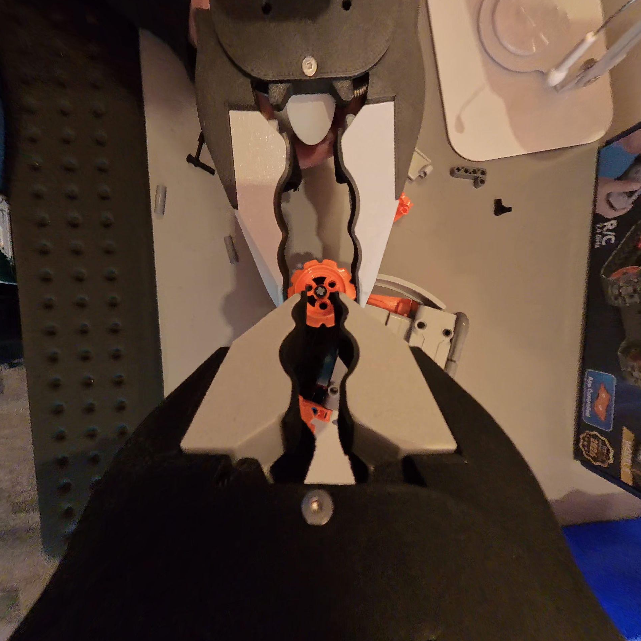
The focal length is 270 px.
the spot at (26, 207) vs the spot at (473, 192) nearer: spot at (26, 207)
line length the spot at (425, 177) to the spot at (375, 204) (cm): 16
nearer item, the spot at (434, 130) vs the spot at (68, 125): spot at (68, 125)
the spot at (28, 133) depth (cm): 21
farthest of the spot at (425, 177) and the spot at (375, 204): spot at (425, 177)
